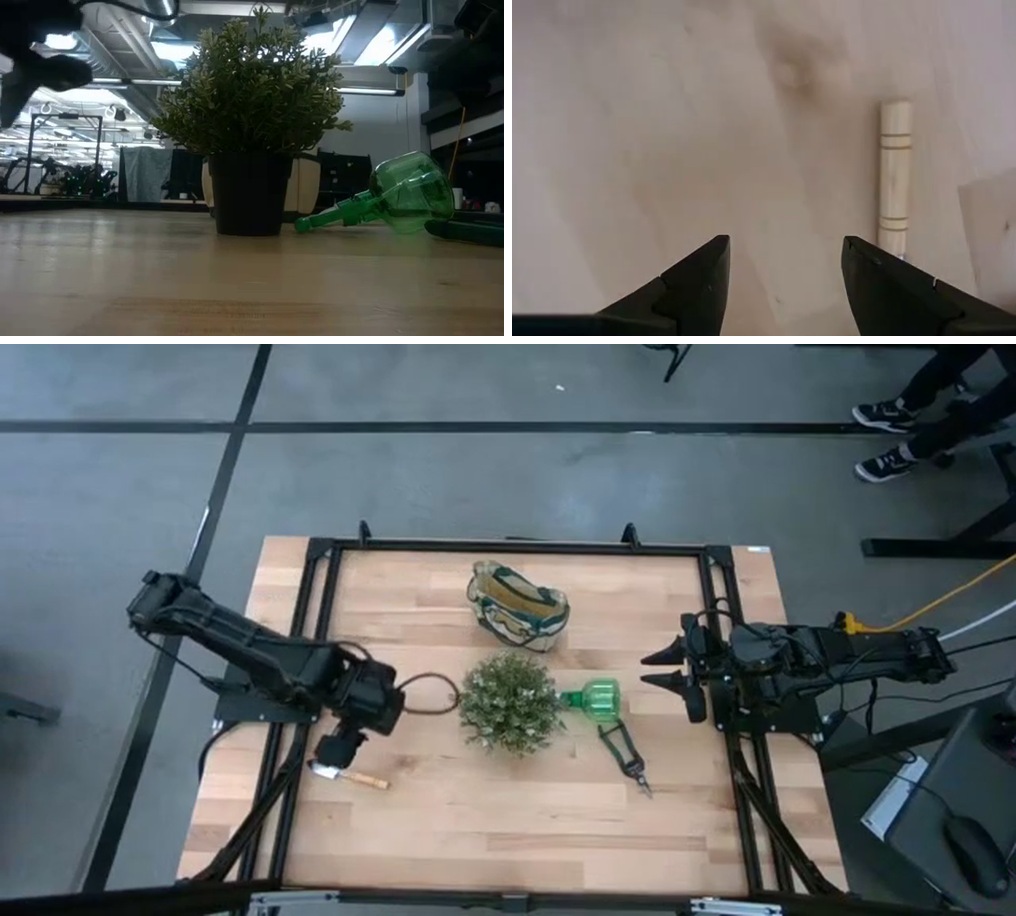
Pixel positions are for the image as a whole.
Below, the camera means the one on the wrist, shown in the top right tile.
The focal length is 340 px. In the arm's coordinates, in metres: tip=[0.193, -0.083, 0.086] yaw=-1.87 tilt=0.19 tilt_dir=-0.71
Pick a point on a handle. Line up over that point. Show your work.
Handle: at (895, 171)
Spot straight below the gripper: (758, 193)
Gap right in the image ≈ 0.083 m
Gap up in the image ≈ 0.014 m
Image right, in the arm's axes = (cos(yaw), sin(yaw)) = (cos(-1.87), sin(-1.87)) = (-0.295, -0.956)
Image up, in the arm's axes = (-sin(yaw), cos(yaw)) = (0.956, -0.295)
Move = gap right × image right + gap up × image up = 0.083 × (-0.295, -0.956) + 0.014 × (0.956, -0.295) = (-0.011, -0.083) m
Goal = tip + move = (0.193, -0.083) + (-0.011, -0.083) = (0.182, -0.166) m
Length of the move = √((-0.011)² + (-0.083)²) = 0.084 m
Lined up before the move (within 0.02 m)? 0.084 ≥ 0.02, so no
